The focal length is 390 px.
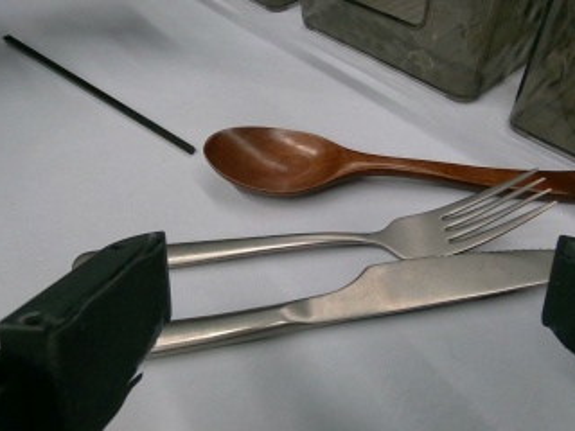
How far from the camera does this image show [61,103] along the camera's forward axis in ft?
0.88

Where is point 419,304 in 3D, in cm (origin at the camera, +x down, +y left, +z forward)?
(3.2, -4.8, 13.7)

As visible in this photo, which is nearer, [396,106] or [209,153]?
[209,153]

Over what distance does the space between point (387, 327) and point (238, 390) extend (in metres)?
0.06

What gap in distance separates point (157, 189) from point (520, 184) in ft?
0.55

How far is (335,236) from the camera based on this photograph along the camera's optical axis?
0.529 ft

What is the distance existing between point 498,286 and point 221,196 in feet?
0.41

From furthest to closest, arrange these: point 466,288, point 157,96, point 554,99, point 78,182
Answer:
1. point 157,96
2. point 78,182
3. point 554,99
4. point 466,288

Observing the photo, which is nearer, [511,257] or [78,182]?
[511,257]

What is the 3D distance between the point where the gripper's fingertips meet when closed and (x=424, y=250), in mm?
56

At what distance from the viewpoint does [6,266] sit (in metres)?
0.18

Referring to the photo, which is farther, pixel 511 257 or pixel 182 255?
pixel 182 255

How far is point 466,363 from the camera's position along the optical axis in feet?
0.41

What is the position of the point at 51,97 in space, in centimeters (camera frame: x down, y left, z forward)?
(-7.9, 15.8, 27.3)

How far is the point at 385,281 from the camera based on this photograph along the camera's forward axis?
5.75 inches

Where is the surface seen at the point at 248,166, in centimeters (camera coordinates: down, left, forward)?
(-2.3, 1.8, 18.5)

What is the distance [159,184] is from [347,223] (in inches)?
3.90

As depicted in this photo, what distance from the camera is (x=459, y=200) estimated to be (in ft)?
0.55

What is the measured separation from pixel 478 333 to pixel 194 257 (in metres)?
0.11

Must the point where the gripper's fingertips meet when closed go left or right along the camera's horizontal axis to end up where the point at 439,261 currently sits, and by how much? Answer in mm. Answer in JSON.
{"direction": "right", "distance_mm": 41}

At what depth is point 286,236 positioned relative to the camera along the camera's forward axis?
166mm

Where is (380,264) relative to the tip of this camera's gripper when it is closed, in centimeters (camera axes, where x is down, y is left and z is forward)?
(1.3, -1.9, 3.9)

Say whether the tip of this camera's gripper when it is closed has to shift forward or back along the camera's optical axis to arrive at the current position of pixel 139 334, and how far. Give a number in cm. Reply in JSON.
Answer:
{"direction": "back", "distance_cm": 3.6}

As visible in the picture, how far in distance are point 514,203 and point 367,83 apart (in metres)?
0.12

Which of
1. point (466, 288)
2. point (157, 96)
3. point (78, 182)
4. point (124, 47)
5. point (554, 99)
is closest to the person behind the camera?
point (466, 288)

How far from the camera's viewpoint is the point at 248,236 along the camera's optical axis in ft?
0.56

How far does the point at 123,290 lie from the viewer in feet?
0.23
